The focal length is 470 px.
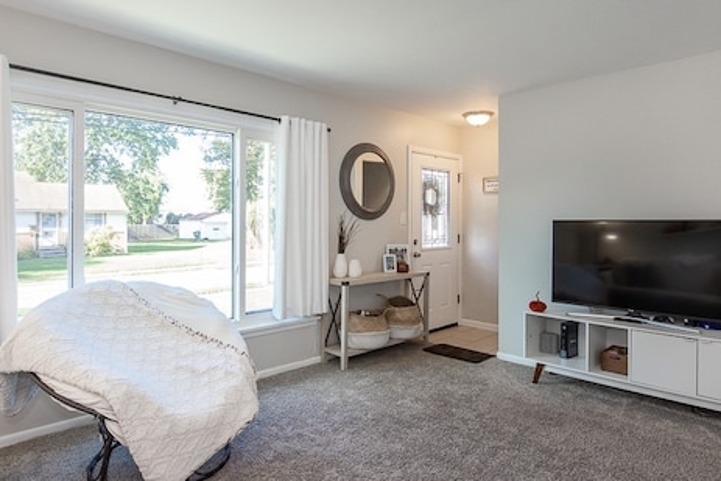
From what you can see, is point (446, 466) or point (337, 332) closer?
point (446, 466)

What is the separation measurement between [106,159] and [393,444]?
2.58 m

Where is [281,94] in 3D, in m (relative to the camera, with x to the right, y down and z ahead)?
(-0.68, -1.26, 4.05)

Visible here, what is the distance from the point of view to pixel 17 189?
2.80 meters

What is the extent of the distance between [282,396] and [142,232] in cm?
154

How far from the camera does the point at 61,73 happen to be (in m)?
2.86

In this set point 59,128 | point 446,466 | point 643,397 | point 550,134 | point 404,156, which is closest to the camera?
point 446,466

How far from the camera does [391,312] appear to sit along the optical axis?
4.54m

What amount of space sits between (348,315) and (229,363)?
1723 mm

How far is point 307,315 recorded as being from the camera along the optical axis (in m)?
4.16

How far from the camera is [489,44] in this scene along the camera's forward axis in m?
3.15

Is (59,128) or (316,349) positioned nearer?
(59,128)

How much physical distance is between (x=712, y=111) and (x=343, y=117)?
9.56 feet

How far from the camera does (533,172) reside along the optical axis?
4.23 m

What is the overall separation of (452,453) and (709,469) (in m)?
1.30

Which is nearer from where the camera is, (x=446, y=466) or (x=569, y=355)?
(x=446, y=466)

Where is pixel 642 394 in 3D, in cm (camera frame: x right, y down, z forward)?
(204, 111, 348)

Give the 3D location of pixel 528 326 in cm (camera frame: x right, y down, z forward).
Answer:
(135, 69, 384)

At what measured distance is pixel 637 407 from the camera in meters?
3.32

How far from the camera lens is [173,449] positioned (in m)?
2.17

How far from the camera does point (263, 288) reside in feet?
13.4

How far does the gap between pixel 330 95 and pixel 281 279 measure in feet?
5.87

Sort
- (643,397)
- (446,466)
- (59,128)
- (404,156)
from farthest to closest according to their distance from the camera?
(404,156), (643,397), (59,128), (446,466)
